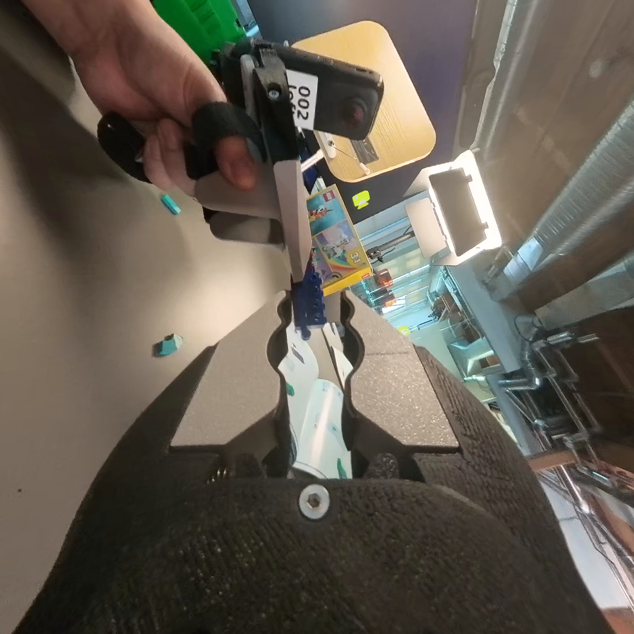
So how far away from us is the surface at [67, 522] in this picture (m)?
Maybe 0.094 metres.
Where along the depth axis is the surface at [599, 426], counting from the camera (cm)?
Roughly 372.3 centimetres from the viewpoint.
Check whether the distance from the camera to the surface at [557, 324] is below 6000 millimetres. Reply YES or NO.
YES
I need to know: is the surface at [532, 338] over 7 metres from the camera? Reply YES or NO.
NO
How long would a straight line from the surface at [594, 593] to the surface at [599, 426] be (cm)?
Best guess: 355.9 centimetres.
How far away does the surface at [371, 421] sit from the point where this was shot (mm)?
The depth is 69 millimetres.
